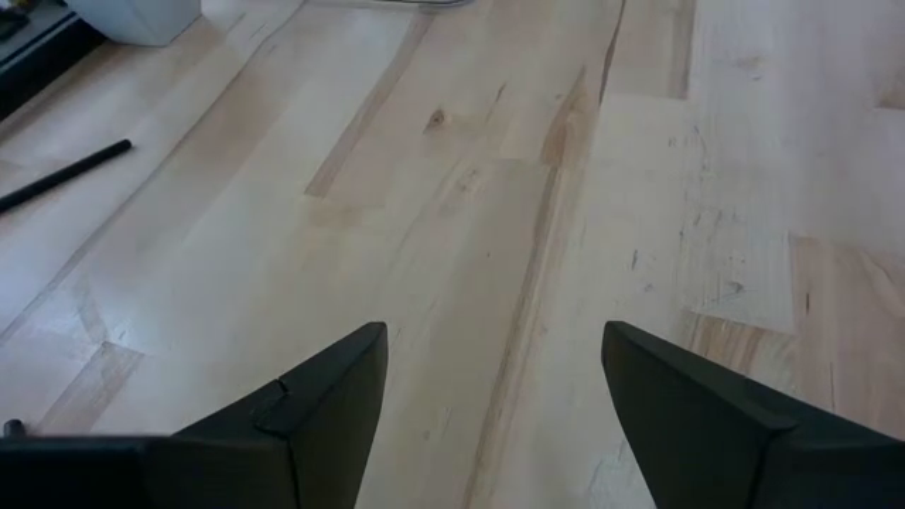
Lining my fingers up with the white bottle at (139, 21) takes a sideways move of 8.7 in left.
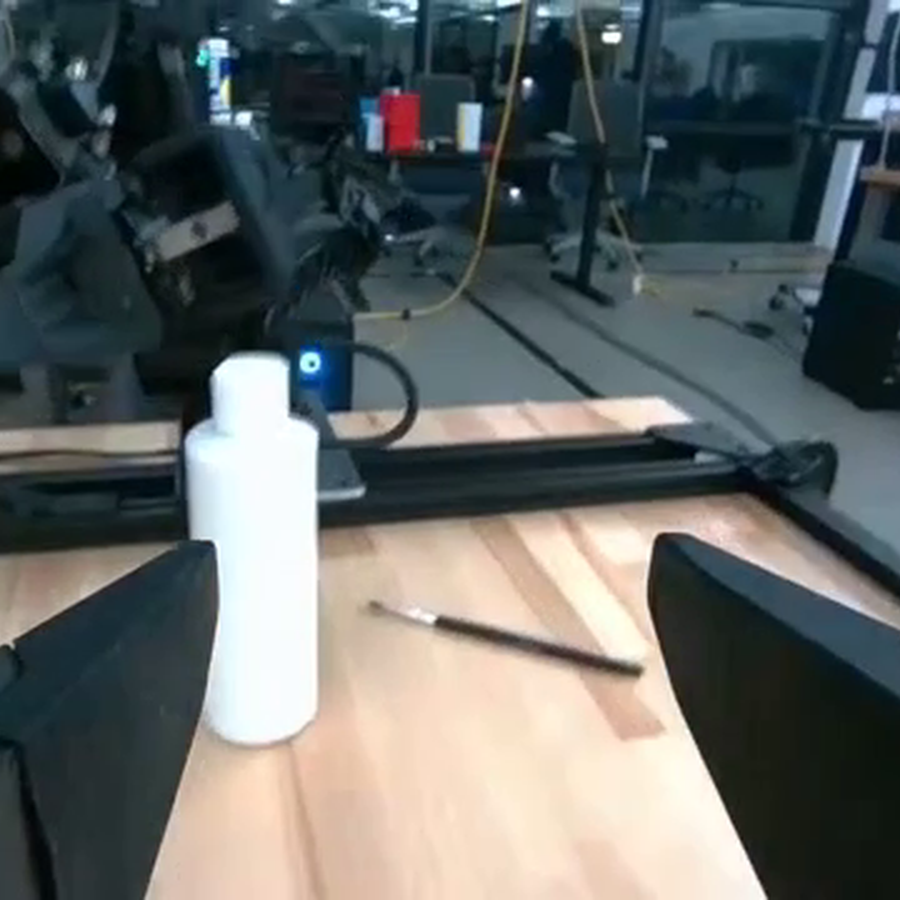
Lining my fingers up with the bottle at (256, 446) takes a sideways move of 2.2 in left.
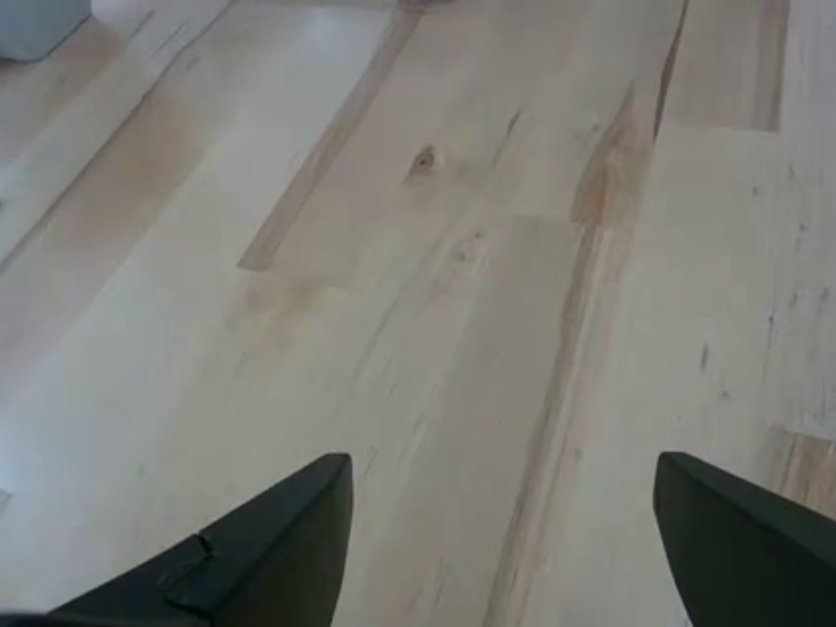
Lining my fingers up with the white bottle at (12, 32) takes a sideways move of 8.7 in left.
